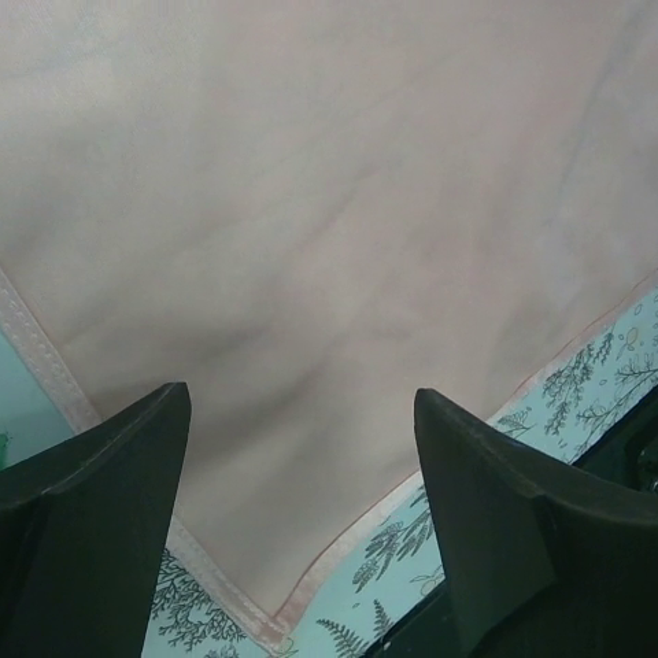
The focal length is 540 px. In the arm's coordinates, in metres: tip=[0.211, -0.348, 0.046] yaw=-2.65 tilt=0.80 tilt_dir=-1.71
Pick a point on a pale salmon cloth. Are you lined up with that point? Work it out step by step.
Pale salmon cloth: pixel (310, 211)
Spot straight below the gripper: (261, 374)
Error right in the picture ≈ 0.015 m
Error up in the picture ≈ 0.050 m
Picture right, in the arm's axes = (cos(yaw), sin(yaw)) = (cos(-2.65), sin(-2.65)) = (-0.882, -0.472)
Picture up, in the arm's axes = (-sin(yaw), cos(yaw)) = (0.472, -0.882)
Move = error right × picture right + error up × picture up = 0.015 × (-0.882, -0.472) + 0.050 × (0.472, -0.882) = (0.010, -0.051) m
Goal = tip + move = (0.211, -0.348) + (0.010, -0.051) = (0.221, -0.399) m
Length of the move = √(0.010² + (-0.051)²) = 0.052 m
Lined up (within 0.02 m)? 0.052 ≥ 0.02, so no
